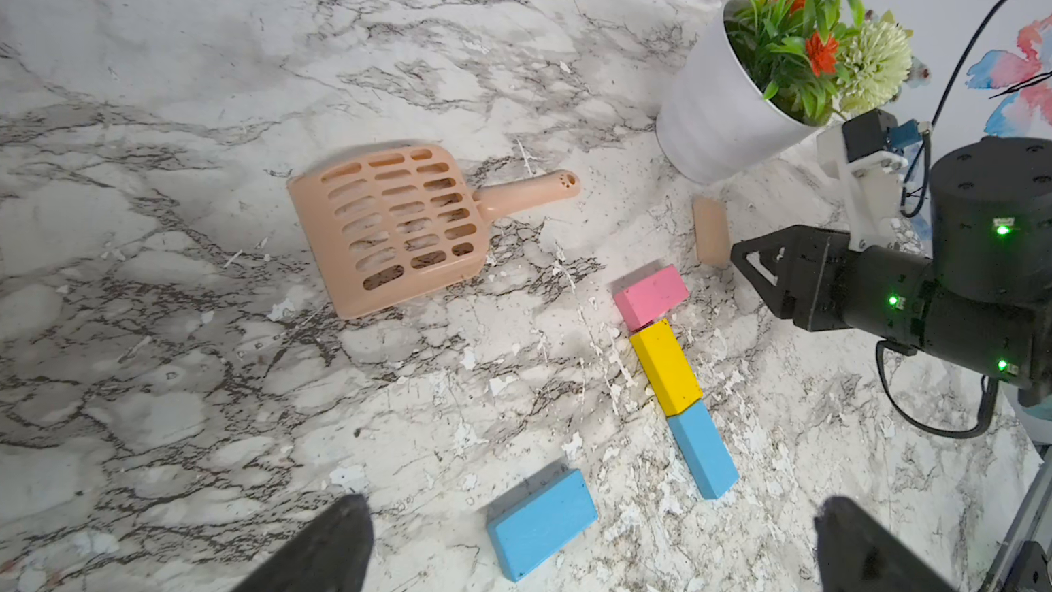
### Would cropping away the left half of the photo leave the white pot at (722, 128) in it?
yes

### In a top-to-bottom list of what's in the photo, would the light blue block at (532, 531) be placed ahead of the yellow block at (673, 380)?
no

